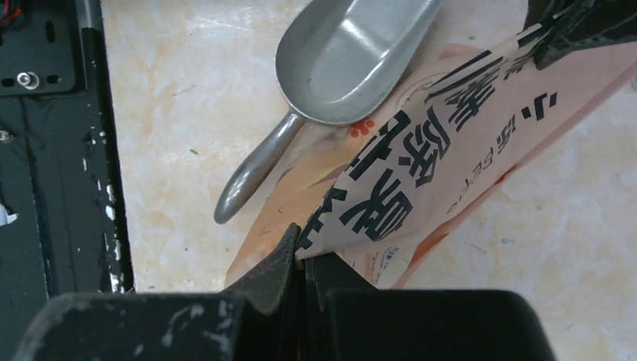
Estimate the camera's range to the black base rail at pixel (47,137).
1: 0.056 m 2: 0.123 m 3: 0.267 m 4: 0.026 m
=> 3
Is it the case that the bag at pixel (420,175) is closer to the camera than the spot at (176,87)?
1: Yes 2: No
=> 1
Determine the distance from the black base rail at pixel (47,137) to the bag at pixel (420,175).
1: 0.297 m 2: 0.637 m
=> 1
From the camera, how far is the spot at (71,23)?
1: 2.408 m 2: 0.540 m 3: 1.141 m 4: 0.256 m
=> 4
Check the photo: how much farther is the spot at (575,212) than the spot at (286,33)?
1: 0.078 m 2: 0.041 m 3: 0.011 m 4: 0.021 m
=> 2
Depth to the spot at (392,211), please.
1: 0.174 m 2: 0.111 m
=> 2
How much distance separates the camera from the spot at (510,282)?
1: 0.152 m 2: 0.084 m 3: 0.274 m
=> 3
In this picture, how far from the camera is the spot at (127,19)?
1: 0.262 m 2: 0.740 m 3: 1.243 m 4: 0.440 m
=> 1
